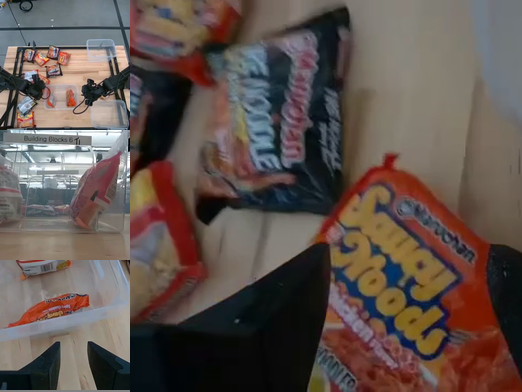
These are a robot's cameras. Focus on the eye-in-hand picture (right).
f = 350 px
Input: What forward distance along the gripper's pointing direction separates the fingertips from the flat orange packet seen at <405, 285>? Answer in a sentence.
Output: Moving straight along its axis, the tool tip reaches the level of the flat orange packet seen at <405, 285> after 5.4 centimeters.
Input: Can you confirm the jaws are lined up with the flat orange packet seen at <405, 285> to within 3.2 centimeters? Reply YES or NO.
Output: NO
